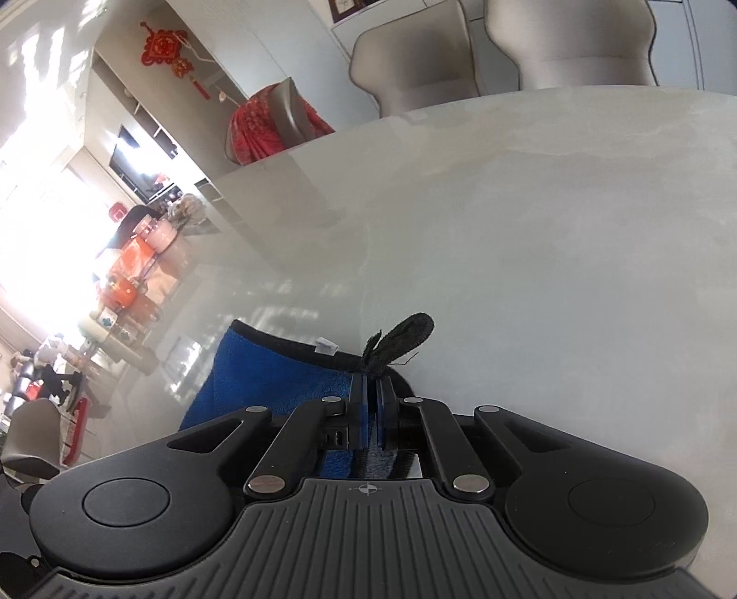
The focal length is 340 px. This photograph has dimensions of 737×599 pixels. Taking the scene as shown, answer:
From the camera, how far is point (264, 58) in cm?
128.5

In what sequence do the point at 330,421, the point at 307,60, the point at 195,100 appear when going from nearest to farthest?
the point at 330,421 → the point at 307,60 → the point at 195,100

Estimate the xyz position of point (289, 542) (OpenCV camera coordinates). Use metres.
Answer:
(-0.012, 0.036, 0.044)

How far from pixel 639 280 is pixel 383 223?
212 millimetres

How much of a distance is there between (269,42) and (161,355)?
1.50 meters

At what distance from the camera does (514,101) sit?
0.32 meters

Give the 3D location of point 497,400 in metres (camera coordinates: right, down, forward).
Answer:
(0.060, 0.045, 0.153)

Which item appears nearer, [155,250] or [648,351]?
[648,351]

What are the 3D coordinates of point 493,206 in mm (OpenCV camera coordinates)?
(91, -73, 237)

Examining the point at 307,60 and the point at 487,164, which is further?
the point at 307,60

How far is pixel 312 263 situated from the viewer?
1.050 ft

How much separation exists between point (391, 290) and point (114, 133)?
4.33 m

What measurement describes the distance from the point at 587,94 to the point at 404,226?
10.20 inches

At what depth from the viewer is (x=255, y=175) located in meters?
0.69

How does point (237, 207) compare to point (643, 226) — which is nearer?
point (643, 226)

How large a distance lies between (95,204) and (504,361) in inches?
227.69

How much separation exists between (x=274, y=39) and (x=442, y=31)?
89.2 centimetres

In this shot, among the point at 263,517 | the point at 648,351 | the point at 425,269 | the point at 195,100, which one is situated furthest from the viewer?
the point at 195,100

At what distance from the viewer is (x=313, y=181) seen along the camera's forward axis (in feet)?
1.49

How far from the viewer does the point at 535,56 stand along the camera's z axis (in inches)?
24.94

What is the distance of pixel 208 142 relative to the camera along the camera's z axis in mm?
2611

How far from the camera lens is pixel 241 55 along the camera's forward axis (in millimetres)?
1301

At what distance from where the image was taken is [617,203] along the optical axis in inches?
6.96
